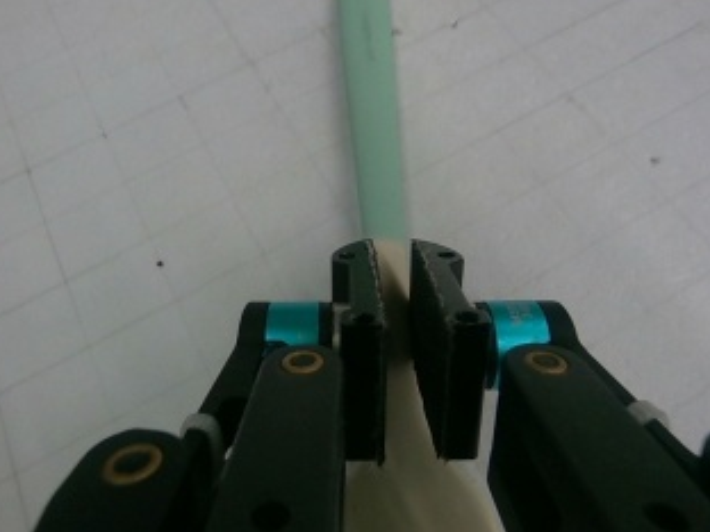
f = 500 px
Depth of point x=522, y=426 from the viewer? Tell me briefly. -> It's about 2.5 inches away.
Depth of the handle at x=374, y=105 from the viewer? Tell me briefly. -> It's about 5.5 inches away.
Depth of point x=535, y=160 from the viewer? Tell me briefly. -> It's about 5.2 inches away.
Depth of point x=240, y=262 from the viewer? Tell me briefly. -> It's about 4.9 inches away.
